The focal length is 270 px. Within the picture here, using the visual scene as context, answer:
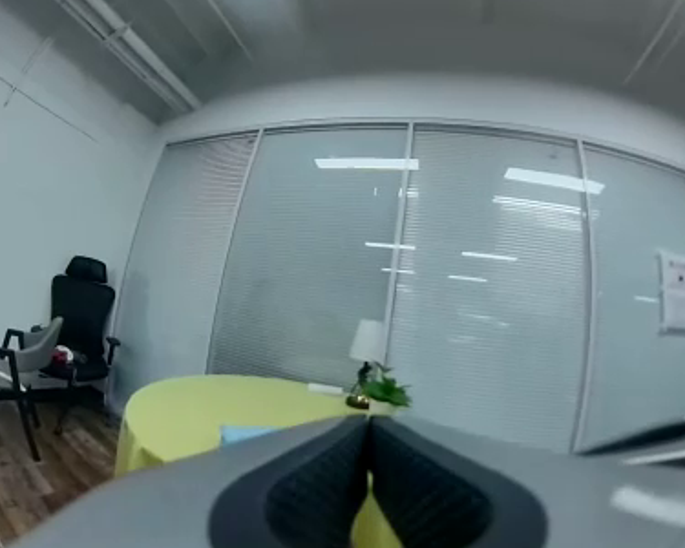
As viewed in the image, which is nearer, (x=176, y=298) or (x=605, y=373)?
(x=605, y=373)

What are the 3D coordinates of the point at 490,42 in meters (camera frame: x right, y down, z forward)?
(1.128, -1.826, 1.614)

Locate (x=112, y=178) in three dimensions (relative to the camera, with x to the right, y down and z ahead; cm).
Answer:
(-198.2, -82.4, 193.8)

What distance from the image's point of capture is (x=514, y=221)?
1.346 meters

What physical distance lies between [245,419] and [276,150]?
67.41 inches

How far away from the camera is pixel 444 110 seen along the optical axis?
5.191 feet

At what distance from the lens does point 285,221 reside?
1.696 metres

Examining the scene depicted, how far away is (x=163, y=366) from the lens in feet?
5.652

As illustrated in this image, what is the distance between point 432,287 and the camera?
4.567 ft

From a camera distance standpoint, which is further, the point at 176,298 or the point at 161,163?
the point at 161,163

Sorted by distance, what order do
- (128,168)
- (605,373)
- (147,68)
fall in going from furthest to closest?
(128,168)
(147,68)
(605,373)

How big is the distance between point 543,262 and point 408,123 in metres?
1.175

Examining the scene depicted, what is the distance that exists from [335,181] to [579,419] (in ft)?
6.333

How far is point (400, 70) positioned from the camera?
173.6 centimetres

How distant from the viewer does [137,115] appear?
6.779ft

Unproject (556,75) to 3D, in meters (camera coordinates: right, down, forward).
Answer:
(1.543, -1.476, 1.434)

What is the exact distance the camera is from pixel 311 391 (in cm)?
123.9

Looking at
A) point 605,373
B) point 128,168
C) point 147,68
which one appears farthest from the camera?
point 128,168

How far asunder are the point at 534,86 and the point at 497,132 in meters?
0.558

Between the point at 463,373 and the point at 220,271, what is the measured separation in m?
1.577

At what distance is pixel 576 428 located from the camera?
1.018 m

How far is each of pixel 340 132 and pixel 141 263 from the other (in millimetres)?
1846

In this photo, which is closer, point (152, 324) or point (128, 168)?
point (152, 324)
